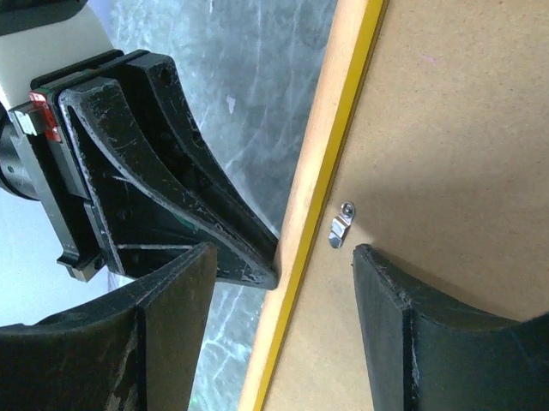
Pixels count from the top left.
**Question:** Relative to the gripper, how far over to the left or right is the small metal clip @ x=344, y=218?
**Answer:** 1.0 inches right

